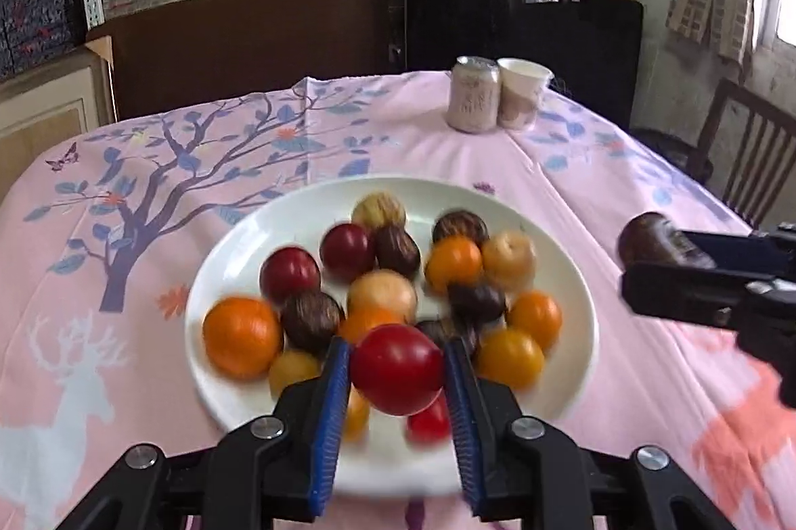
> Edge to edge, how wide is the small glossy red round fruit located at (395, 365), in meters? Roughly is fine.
approx. 0.03 meters
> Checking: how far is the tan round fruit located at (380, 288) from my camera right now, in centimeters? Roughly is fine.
approx. 25 centimeters
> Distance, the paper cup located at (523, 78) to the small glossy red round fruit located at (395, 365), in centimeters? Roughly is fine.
approx. 47 centimeters
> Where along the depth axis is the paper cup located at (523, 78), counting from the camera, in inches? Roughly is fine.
approx. 19 inches
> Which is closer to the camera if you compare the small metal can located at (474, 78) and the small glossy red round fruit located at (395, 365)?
the small glossy red round fruit
